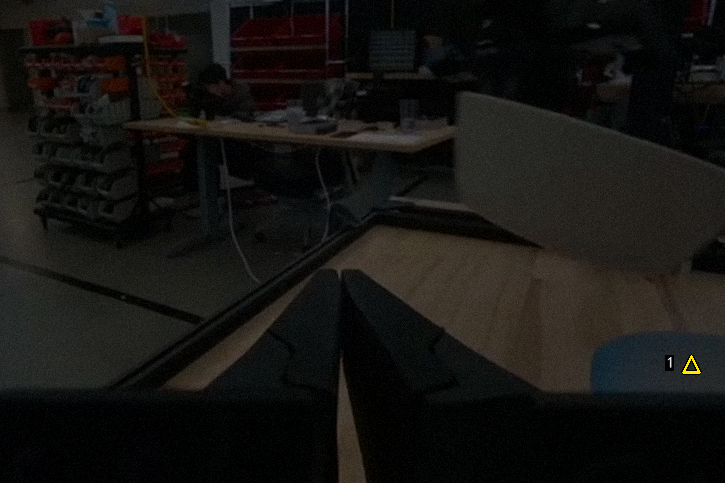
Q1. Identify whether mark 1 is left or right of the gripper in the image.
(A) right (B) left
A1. A

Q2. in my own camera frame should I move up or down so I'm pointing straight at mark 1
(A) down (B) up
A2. A

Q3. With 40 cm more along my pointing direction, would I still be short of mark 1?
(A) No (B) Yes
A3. A

